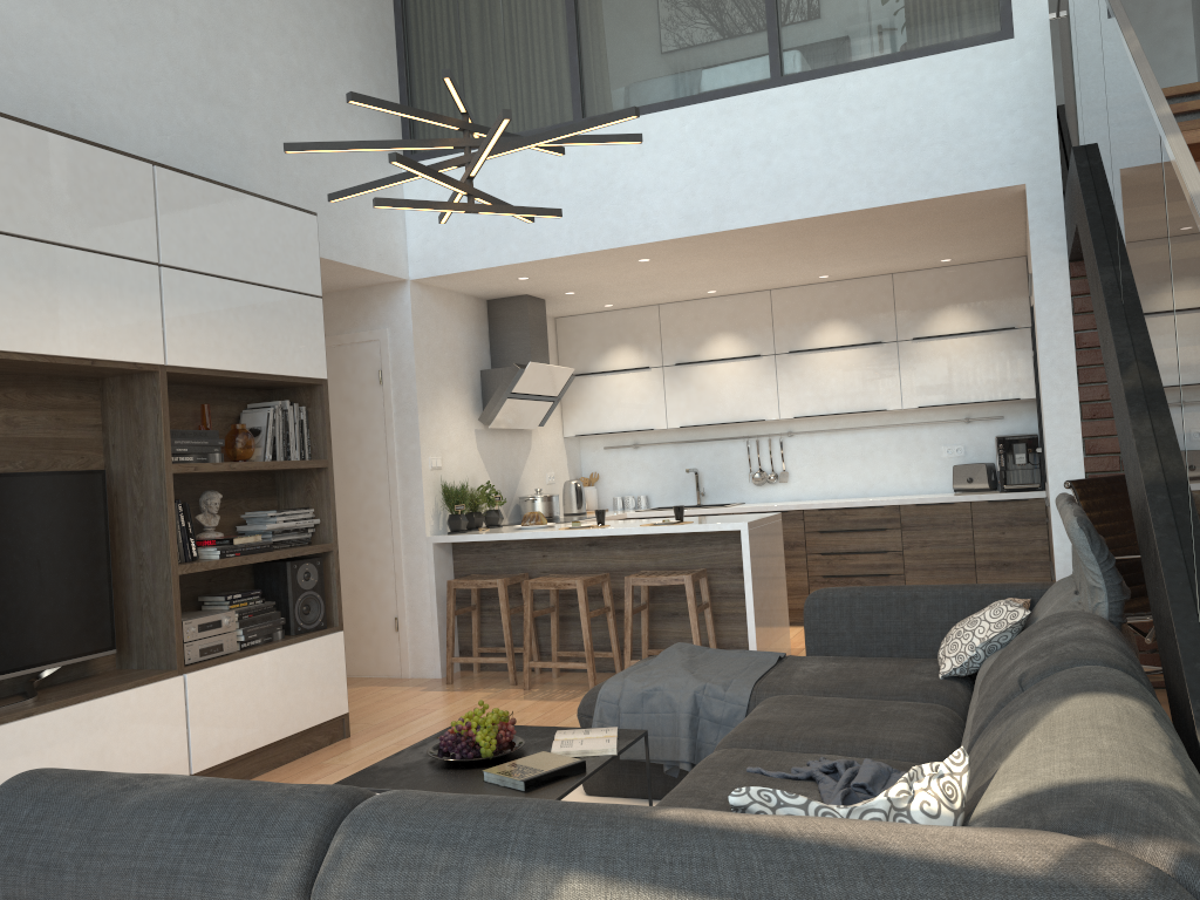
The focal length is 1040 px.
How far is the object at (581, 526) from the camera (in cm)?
606.3
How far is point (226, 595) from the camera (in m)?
4.516
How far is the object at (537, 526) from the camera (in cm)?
638.0
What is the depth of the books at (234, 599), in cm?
451.9
